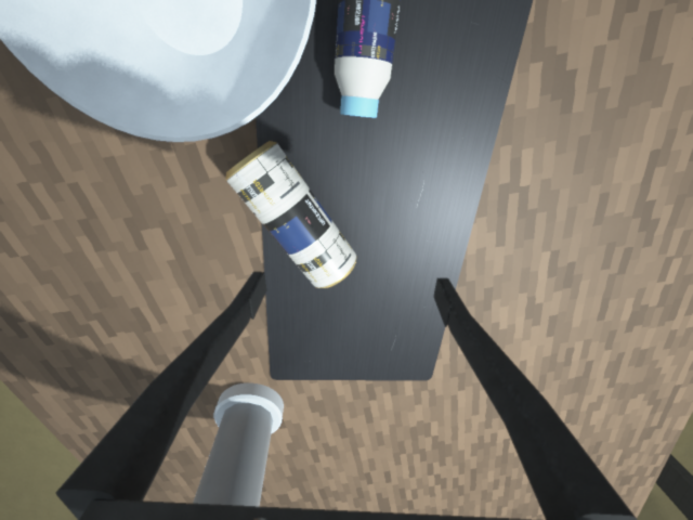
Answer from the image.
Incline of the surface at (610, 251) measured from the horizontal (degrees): 0
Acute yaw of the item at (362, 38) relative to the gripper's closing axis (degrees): 86
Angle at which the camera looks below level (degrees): 63
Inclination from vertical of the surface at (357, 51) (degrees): 72
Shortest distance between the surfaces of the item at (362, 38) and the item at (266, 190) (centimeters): 5.7
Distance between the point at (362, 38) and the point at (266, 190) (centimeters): 12.6
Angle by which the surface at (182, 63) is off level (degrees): 43
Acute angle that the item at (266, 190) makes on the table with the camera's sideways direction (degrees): 57
